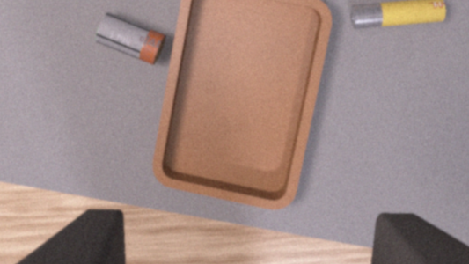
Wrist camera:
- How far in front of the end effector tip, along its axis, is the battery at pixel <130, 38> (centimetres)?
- 29.7 centimetres.
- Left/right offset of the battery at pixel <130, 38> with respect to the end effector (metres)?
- 0.066 metres left.
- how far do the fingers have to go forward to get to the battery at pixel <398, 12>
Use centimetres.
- 29.0 centimetres.
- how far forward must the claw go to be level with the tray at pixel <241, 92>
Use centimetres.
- 30.3 centimetres.
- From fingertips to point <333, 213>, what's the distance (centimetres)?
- 34.5 centimetres.
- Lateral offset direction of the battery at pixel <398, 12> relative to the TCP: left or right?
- Right.
